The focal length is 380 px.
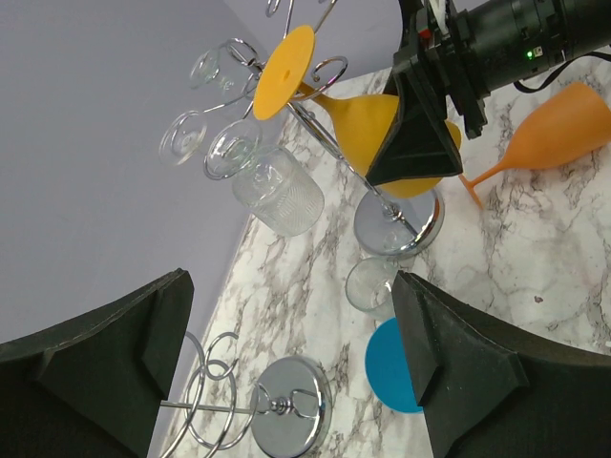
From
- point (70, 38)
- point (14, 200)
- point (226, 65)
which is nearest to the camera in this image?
point (226, 65)

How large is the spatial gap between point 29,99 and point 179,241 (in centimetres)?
32.4

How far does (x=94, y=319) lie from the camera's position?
9.3 centimetres

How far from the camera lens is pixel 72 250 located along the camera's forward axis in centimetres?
58.7

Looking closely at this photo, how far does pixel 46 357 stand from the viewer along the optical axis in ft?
0.221

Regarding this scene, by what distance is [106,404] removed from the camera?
3.41 inches

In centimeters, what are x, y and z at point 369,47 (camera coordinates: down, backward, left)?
(-39.3, -78.3, -12.9)

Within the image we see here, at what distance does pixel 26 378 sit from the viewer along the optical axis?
0.062 m

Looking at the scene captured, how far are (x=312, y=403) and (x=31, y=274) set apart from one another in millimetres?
455

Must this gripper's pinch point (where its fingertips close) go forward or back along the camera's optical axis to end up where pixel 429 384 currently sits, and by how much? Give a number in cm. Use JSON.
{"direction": "back", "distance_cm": 4.1}

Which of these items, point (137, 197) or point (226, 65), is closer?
point (226, 65)

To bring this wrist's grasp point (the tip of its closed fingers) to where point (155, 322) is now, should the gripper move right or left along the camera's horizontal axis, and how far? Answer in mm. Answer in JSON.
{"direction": "left", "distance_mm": 40}

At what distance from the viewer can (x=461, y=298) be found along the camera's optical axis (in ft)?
1.607

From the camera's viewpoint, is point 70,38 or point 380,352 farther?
point 70,38

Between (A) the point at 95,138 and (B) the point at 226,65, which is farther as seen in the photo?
(A) the point at 95,138

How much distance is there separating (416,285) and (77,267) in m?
0.623

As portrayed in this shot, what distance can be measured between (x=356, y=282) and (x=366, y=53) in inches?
22.15

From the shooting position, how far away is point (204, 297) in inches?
30.46

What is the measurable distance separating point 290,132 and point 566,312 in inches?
26.16

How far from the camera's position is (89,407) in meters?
0.080

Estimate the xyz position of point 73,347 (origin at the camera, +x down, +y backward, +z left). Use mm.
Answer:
(23, -75, 48)

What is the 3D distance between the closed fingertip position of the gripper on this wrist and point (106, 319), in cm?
7.1

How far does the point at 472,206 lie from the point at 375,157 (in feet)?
0.950

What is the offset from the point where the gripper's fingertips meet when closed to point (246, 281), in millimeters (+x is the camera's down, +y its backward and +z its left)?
(78, -606, 118)

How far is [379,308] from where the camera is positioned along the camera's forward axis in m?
0.435

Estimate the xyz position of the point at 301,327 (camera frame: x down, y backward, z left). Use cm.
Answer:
(15.7, -62.5, 1.2)

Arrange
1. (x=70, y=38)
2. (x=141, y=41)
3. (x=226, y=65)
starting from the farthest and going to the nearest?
(x=141, y=41), (x=70, y=38), (x=226, y=65)
